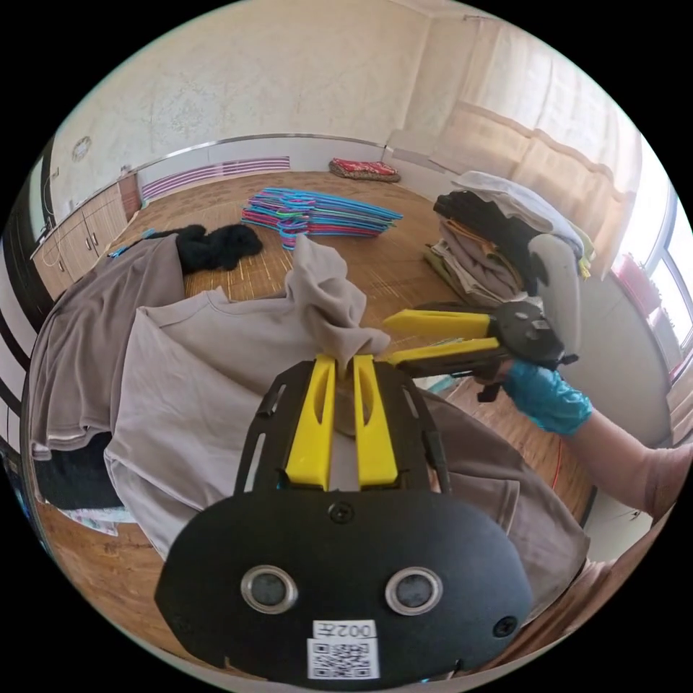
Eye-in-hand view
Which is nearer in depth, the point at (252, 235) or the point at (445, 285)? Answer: the point at (252, 235)
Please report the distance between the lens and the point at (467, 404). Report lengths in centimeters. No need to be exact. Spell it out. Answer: eighty-eight centimetres
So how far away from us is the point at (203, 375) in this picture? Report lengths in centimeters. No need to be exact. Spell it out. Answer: twenty-two centimetres
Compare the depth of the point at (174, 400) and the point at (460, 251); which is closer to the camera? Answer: the point at (174, 400)
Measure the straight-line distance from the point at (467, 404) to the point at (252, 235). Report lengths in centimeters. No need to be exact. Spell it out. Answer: one hundred eight centimetres
